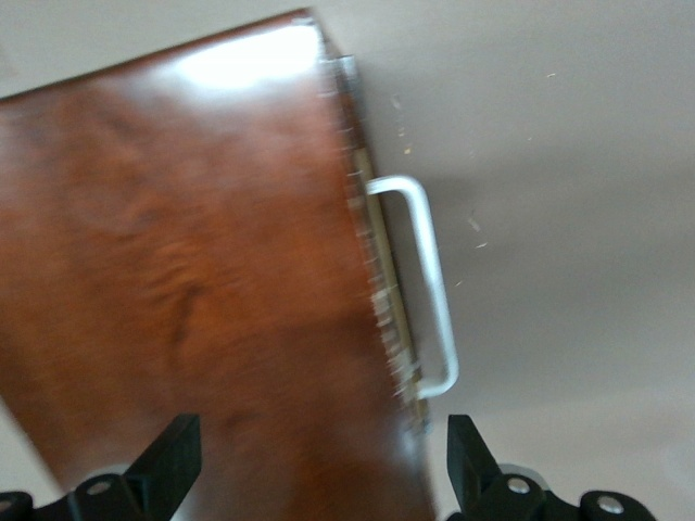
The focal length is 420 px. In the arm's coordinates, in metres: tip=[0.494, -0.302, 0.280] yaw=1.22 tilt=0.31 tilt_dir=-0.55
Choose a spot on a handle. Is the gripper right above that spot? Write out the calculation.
Handle: pixel (406, 185)
Spot straight below the gripper: (340, 323)
Gap right in the image ≈ 0.039 m
Gap up in the image ≈ 0.066 m
Image right, in the arm's axes = (cos(yaw), sin(yaw)) = (cos(1.22), sin(1.22)) = (0.344, 0.939)
Image up, in the arm's axes = (-sin(yaw), cos(yaw)) = (-0.939, 0.344)
Move = gap right × image right + gap up × image up = 0.039 × (0.344, 0.939) + 0.066 × (-0.939, 0.344) = (-0.049, 0.059) m
Target = tip + move = (0.494, -0.302) + (-0.049, 0.059) = (0.445, -0.243) m
Distance to move = √((-0.049)² + 0.059²) = 0.077 m
Lined up (within 0.02 m)? 0.077 ≥ 0.02, so no
